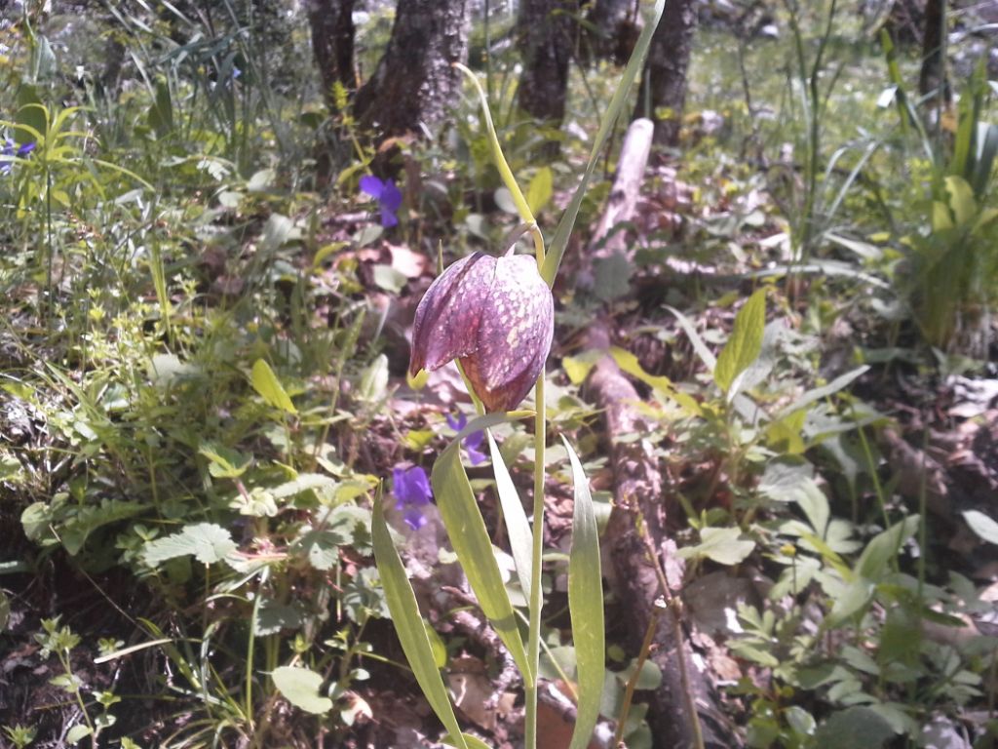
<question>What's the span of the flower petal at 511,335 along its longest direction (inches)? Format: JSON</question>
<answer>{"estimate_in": 1.4}</answer>
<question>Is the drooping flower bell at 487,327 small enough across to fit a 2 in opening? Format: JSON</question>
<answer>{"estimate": true}</answer>
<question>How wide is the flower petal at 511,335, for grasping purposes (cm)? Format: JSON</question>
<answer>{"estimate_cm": 1.6}</answer>
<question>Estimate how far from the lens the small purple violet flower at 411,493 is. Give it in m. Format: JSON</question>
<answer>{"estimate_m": 0.395}</answer>
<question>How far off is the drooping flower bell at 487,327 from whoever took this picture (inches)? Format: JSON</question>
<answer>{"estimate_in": 10.3}</answer>
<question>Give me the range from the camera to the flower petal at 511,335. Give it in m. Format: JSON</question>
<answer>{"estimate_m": 0.262}</answer>
